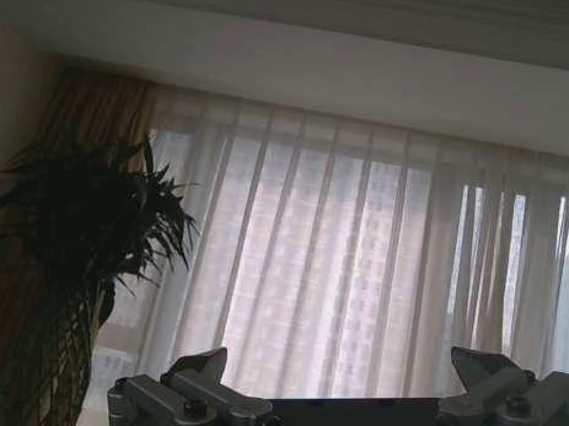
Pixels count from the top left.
> Quick one: depth of the surface at [390, 313] in centimeters? No need to be exact. Number only.
235
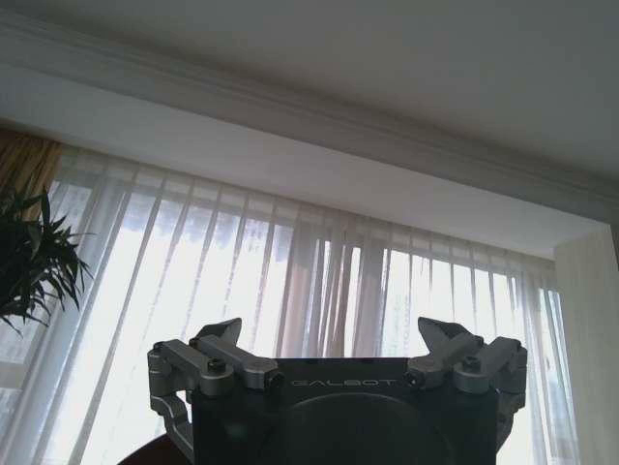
> Quick one: depth of the surface at [241, 293] in centimeters? No need to be exact. Number only.
242
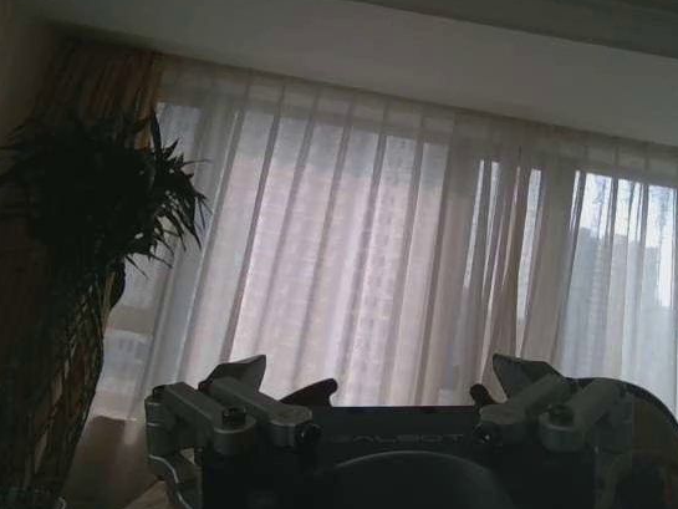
> Quick one: depth of the surface at [311, 118] in centimeters? No need to be exact. Number only.
258
